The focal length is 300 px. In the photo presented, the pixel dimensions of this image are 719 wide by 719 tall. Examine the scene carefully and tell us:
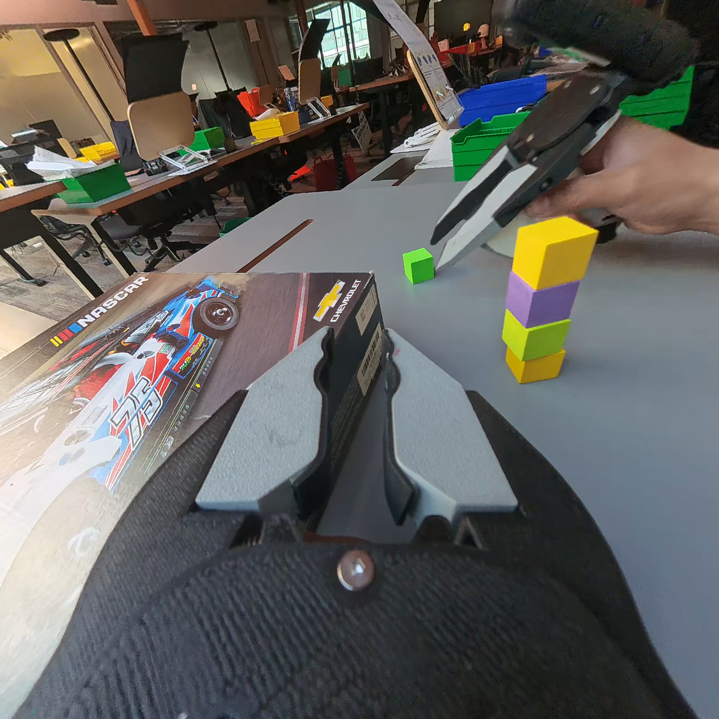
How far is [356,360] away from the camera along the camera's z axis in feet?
0.644

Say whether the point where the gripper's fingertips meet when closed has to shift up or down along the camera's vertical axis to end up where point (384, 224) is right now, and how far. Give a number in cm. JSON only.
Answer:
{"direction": "up", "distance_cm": 19.6}

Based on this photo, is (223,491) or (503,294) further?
(503,294)

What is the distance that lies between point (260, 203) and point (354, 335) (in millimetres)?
2568

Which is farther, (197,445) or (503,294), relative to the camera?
(503,294)

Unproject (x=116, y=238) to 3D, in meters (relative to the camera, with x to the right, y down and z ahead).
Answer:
(-1.635, -0.813, 2.030)

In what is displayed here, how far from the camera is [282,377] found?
100 mm

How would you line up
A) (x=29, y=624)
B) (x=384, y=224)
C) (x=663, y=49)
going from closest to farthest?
(x=29, y=624) → (x=663, y=49) → (x=384, y=224)

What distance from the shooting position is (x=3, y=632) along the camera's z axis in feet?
0.323

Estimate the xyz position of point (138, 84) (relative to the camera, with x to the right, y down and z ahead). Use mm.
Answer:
(-895, -1115, 1223)

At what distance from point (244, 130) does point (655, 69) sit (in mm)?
3273

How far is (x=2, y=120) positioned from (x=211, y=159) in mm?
5348

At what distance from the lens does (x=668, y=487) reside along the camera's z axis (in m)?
0.150

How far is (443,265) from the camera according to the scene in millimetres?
282

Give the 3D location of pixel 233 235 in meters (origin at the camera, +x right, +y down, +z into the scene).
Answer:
(-0.242, -0.238, 0.580)

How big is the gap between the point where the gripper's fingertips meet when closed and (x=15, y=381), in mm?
246

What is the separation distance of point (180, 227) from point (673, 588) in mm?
4362

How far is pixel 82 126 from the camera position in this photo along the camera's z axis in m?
4.928

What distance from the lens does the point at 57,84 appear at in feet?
15.339

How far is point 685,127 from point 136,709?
138.9cm

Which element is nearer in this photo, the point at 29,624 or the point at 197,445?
the point at 197,445

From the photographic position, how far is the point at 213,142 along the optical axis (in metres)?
2.014

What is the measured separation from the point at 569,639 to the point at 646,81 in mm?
307

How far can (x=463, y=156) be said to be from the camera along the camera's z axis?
2.097 ft

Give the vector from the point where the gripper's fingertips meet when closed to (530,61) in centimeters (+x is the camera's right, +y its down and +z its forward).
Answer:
(81.1, -140.2, 128.1)

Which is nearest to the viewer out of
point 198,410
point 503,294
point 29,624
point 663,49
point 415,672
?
point 415,672

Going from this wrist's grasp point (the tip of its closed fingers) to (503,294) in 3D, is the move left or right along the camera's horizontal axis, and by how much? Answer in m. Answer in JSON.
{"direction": "right", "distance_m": 0.137}
